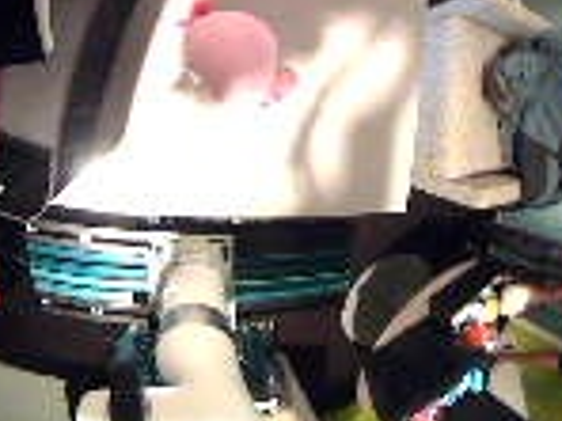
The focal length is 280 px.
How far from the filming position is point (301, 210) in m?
0.47

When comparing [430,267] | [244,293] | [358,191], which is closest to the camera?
[358,191]

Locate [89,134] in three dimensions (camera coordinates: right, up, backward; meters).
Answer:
(-0.250, 0.078, -0.331)

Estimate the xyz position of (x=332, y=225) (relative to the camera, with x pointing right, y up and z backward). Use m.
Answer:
(0.095, -0.031, -0.546)

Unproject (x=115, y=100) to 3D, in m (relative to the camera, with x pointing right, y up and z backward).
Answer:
(-0.232, 0.132, -0.352)

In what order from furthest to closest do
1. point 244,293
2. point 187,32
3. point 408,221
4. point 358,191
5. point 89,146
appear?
point 408,221 > point 244,293 > point 358,191 > point 89,146 > point 187,32

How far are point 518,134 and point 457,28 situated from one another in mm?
548

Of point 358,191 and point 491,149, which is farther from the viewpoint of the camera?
point 491,149

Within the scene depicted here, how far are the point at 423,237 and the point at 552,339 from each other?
1.13 metres

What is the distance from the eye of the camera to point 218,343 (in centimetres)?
33.3

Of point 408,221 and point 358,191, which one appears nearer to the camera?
point 358,191

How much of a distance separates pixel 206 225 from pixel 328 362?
5.007 feet

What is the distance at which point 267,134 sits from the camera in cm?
41.9

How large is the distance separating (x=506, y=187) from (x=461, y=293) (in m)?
0.45

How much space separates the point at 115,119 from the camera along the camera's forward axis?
360 mm

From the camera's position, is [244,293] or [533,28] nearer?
[244,293]

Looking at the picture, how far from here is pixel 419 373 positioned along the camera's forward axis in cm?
84.5

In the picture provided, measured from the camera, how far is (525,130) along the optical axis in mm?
884

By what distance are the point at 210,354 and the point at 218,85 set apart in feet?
0.99

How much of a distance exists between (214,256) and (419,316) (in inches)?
36.51

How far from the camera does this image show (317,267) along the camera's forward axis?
565mm

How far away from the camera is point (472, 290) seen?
3.150 ft

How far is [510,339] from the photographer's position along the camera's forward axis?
1214 mm
